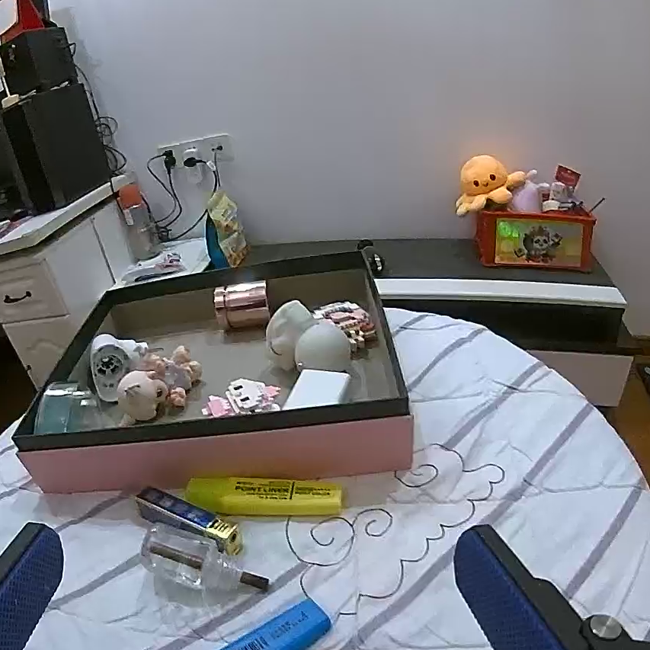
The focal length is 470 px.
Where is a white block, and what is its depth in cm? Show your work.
Location: (320, 390)
Edge pixels: (292, 389), (347, 389)
Size in the image = 347 − 292 = 55 px
Physical size ≈ 4.0 cm
Depth = focal length × physical size ÷ size in the image = 470 × 4.0 ÷ 55 = 34.2 cm
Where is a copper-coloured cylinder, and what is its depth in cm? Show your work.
Location: (240, 305)
Edge pixels: (214, 309), (268, 303)
Size in the image = √((268 − 214)² + (309 − 303)²) = 54 px
Physical size ≈ 5.1 cm
Depth = focal length × physical size ÷ size in the image = 470 × 5.1 ÷ 54 = 44.4 cm
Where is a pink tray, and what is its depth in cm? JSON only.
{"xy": [219, 457], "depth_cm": 29.9}
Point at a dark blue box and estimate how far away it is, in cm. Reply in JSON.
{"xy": [189, 518], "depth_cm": 28.0}
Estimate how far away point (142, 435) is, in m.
0.296
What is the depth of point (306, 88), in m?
1.134
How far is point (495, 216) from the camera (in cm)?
101.9
